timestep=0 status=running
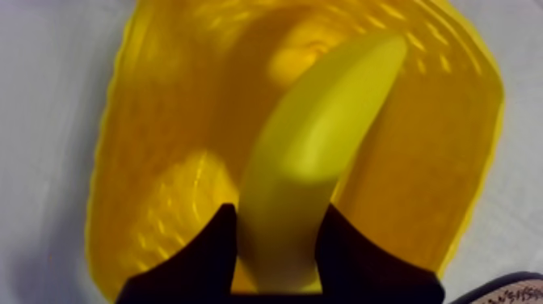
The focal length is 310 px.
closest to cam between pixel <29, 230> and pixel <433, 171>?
Pixel <433, 171>
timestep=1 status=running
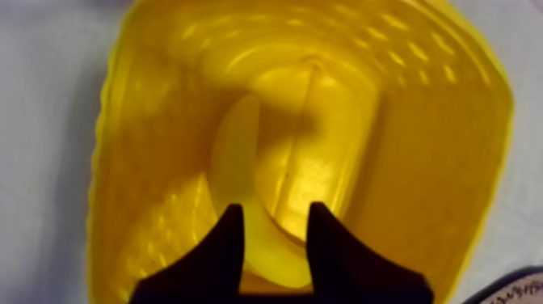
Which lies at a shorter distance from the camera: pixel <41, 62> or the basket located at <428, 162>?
The basket located at <428, 162>
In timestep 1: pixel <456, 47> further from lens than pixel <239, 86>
No
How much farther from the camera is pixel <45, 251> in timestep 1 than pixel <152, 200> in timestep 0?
0.039 m
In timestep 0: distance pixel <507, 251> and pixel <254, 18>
0.350 m
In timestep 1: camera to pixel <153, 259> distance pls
0.191 m
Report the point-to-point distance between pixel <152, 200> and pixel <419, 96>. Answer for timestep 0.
0.196 m
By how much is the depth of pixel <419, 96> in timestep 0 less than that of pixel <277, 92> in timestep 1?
0.031 m
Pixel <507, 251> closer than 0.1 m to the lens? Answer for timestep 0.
No
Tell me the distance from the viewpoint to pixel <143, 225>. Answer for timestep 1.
0.178 m
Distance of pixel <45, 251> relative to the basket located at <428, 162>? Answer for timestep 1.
0.342 m
